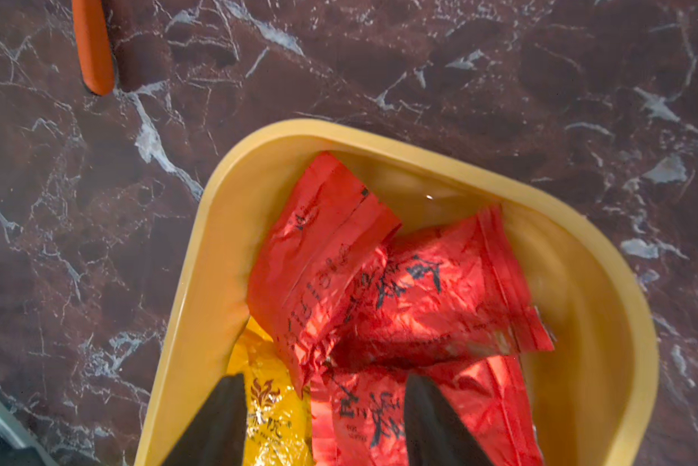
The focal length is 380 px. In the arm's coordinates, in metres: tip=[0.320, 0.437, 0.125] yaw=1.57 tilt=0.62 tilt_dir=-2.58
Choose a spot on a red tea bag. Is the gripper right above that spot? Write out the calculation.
Red tea bag: at (481, 386)
Going straight down, the gripper lands at: (385, 313)
Gap right in the picture ≈ 0.037 m
Gap up in the picture ≈ -0.014 m
Picture right, in the arm's axes = (cos(yaw), sin(yaw)) = (cos(1.57), sin(1.57)) = (0.001, 1.000)
Picture up, in the arm's axes = (-sin(yaw), cos(yaw)) = (-1.000, 0.001)
Move = gap right × picture right + gap up × picture up = 0.037 × (0.001, 1.000) + (-0.014) × (-1.000, 0.001) = (0.014, 0.037) m
Goal = tip + move = (0.320, 0.437) + (0.014, 0.037) = (0.334, 0.474) m
Distance to move = √(0.014² + 0.037²) = 0.040 m
Lined up (within 0.02 m)? 0.040 ≥ 0.02, so no
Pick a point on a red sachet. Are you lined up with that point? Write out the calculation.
Red sachet: at (330, 229)
Going straight down, the gripper lands at: (385, 313)
Gap right in the picture ≈ -0.022 m
Gap up in the picture ≈ 0.034 m
Picture right, in the arm's axes = (cos(yaw), sin(yaw)) = (cos(1.57), sin(1.57)) = (0.001, 1.000)
Picture up, in the arm's axes = (-sin(yaw), cos(yaw)) = (-1.000, 0.001)
Move = gap right × picture right + gap up × picture up = -0.022 × (0.001, 1.000) + 0.034 × (-1.000, 0.001) = (-0.034, -0.022) m
Goal = tip + move = (0.320, 0.437) + (-0.034, -0.022) = (0.286, 0.415) m
Distance to move = √((-0.034)² + (-0.022)²) = 0.040 m
Lined up (within 0.02 m)? 0.040 ≥ 0.02, so no
